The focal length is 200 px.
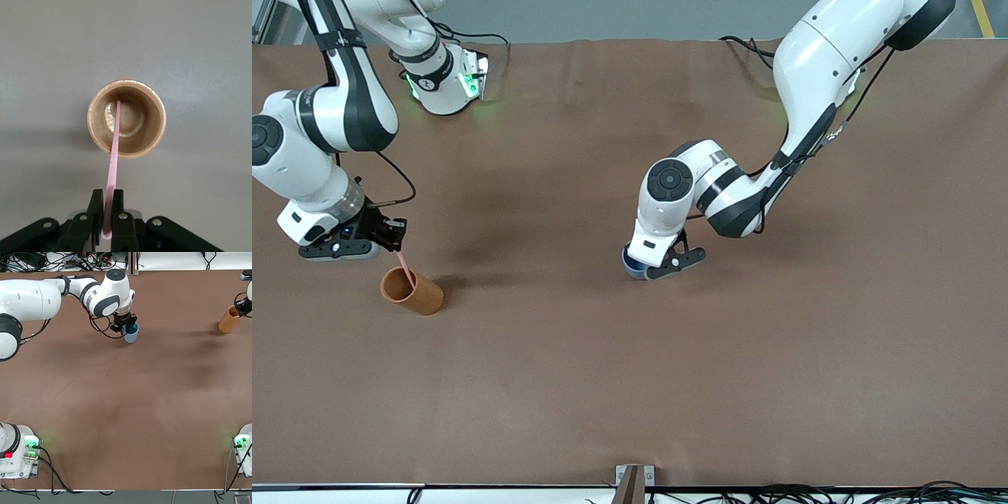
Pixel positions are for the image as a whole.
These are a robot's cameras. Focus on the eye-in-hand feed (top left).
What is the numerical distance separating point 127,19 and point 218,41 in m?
0.148

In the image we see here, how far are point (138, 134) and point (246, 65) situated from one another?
8.12 inches

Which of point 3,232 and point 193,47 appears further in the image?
point 3,232

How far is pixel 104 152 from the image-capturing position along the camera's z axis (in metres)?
0.335

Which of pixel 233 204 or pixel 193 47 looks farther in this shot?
pixel 233 204

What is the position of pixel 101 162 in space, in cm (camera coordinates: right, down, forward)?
(-4.1, 6.0, 33.6)

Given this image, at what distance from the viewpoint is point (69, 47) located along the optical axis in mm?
321

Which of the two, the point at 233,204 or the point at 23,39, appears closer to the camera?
the point at 23,39

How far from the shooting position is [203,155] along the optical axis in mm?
337

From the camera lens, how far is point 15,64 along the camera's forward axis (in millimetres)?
322

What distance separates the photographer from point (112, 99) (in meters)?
0.300

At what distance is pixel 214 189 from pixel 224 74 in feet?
0.620

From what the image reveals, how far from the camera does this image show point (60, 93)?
326 mm

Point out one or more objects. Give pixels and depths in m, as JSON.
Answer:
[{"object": "chopstick", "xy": [114, 152], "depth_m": 0.200}, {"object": "orange-brown cup", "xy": [149, 144], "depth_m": 0.213}]

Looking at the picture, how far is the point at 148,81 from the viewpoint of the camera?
32.6 cm

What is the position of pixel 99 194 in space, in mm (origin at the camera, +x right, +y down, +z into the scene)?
(-20, 50, 149)

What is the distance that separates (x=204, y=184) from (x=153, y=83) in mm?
188

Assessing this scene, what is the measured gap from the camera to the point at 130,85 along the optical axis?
0.689 feet
